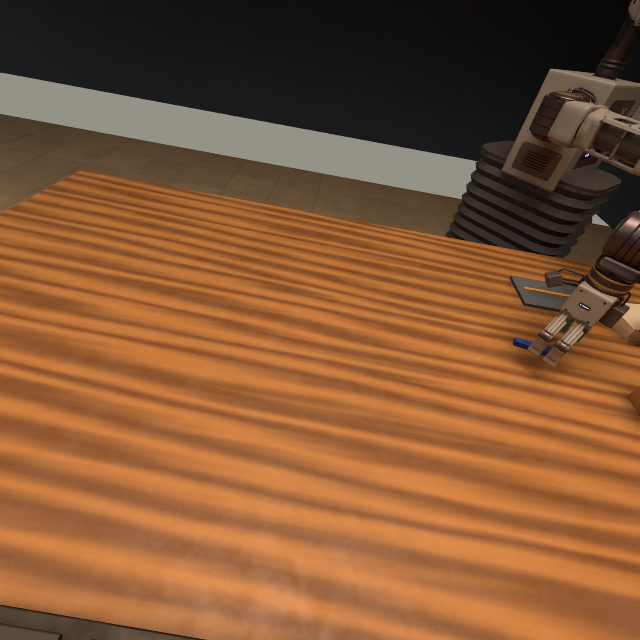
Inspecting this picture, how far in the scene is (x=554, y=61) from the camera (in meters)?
4.263

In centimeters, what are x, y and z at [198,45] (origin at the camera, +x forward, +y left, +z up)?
(454.9, 157.5, 355.9)

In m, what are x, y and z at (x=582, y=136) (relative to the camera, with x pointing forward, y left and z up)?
(0.885, -0.662, 0.463)

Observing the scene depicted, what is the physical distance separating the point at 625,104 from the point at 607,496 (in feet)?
3.808

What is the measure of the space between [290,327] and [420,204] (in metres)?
3.321

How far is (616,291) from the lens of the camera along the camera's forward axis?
1.845ft

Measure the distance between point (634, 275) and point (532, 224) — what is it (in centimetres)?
75.1

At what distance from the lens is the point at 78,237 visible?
0.797m

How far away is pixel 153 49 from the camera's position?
463.1 cm

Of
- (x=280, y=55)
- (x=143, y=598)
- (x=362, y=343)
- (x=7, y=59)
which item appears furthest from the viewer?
(x=7, y=59)

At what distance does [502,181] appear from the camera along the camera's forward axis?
4.034 ft

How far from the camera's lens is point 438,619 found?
376 mm

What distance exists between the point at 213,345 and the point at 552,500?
1.864ft

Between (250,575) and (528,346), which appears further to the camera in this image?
(528,346)

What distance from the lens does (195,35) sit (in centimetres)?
448.4

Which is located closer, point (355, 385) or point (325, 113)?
point (355, 385)

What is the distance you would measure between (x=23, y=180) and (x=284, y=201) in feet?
6.810

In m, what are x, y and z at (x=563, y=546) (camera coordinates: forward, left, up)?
(0.450, -0.312, -0.290)

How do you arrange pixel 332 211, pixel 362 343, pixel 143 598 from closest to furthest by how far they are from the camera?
pixel 143 598 → pixel 362 343 → pixel 332 211

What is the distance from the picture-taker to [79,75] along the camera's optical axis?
193.92 inches

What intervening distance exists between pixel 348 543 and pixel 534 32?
5746mm

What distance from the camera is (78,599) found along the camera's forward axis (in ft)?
1.142

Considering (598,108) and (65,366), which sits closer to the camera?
(65,366)
